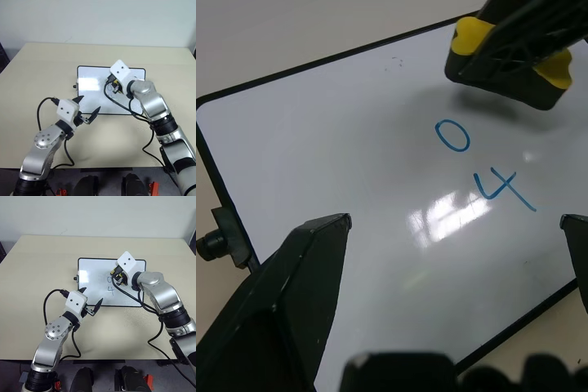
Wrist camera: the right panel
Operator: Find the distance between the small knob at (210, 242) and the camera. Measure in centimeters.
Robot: About 15.8 centimeters.
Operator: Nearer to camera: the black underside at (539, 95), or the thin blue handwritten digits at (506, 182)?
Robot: The black underside is nearer the lens.
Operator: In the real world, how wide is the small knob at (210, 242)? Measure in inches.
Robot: I'd estimate 0.5 inches.
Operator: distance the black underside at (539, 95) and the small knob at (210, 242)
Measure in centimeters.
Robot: Straight line: 18.5 centimeters.
